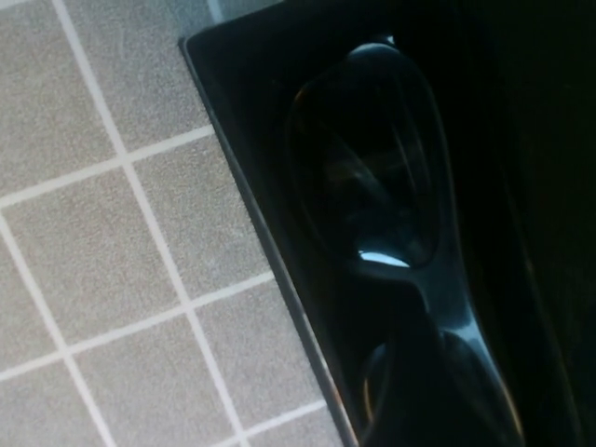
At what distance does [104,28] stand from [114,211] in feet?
0.144

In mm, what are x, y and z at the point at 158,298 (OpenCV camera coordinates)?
(-37, 17, 151)

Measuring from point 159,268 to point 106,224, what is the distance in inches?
0.69

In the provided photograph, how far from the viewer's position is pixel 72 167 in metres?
0.141

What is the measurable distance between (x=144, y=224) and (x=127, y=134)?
0.023m

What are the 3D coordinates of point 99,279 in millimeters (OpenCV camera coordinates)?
(-51, 11, 147)

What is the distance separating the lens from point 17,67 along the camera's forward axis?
13.4 cm

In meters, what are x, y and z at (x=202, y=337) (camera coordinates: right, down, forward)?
(-0.026, 0.028, 0.156)

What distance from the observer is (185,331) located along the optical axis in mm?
154

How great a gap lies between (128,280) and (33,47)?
0.061 metres

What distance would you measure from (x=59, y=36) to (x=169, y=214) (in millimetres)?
49

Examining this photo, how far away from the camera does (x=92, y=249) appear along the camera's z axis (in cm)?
14.5

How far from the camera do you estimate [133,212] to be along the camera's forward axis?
0.145 metres

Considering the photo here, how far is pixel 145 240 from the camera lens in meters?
0.147

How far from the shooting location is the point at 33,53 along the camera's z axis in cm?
13.4

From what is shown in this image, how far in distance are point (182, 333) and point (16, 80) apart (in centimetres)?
7.5

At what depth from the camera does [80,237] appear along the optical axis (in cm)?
14.5

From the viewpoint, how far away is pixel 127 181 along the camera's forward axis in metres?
0.143
